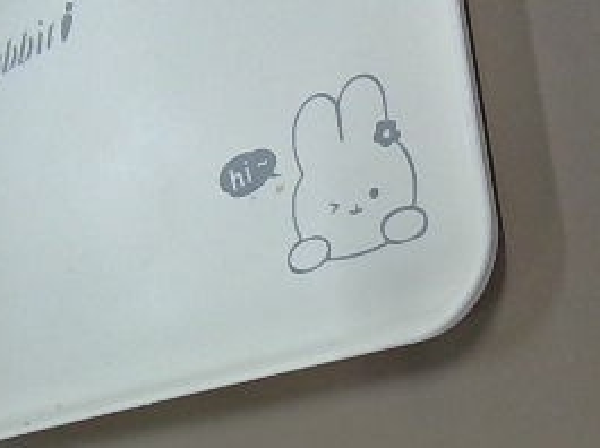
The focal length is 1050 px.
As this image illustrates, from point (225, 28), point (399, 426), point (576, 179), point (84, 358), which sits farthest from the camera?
point (84, 358)

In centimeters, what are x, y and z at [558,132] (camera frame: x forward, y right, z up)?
(32.3, 8.0, 2.9)

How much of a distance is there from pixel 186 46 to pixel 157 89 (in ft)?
0.073

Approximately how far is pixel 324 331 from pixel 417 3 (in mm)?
117

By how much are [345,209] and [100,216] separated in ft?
0.419

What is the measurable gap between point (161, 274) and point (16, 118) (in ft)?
0.403

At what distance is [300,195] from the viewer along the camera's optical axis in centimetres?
38.3

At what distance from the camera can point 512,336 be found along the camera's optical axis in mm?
322

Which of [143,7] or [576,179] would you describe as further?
[143,7]

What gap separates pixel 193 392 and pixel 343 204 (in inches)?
3.60

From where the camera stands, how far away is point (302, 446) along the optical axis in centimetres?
36.9

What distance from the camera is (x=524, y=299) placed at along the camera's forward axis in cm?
32.1

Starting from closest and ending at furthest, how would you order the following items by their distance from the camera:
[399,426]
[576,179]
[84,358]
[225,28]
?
1. [576,179]
2. [399,426]
3. [225,28]
4. [84,358]

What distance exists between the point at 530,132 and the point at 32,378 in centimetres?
25.3

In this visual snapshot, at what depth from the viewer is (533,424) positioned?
1.027 ft

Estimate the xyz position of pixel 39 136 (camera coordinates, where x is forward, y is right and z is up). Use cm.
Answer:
(48.4, -11.4, 3.8)

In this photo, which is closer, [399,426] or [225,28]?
[399,426]

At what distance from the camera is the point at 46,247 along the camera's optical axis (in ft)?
1.546

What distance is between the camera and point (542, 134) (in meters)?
0.326

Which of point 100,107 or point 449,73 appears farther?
point 100,107

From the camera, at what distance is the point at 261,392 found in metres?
0.385

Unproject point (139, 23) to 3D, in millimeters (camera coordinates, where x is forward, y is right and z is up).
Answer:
(451, -65, 82)

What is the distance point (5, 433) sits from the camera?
0.459m
